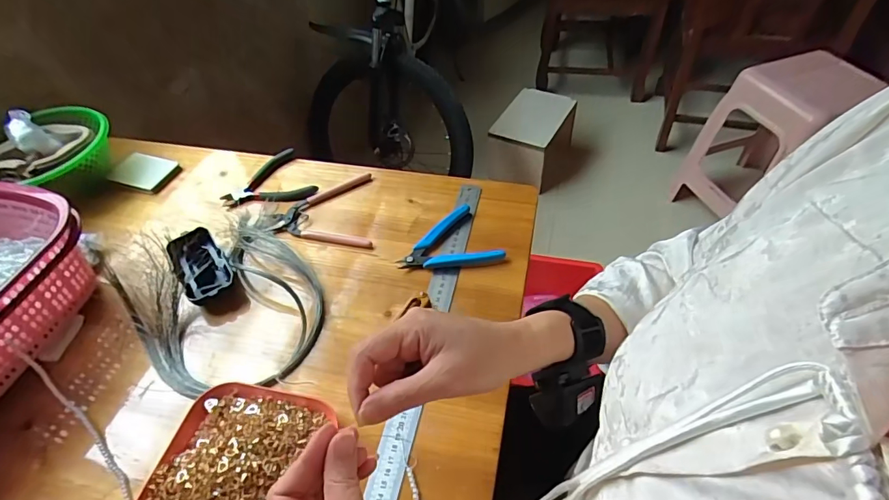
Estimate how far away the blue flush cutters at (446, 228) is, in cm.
55.0
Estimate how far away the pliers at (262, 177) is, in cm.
63.5
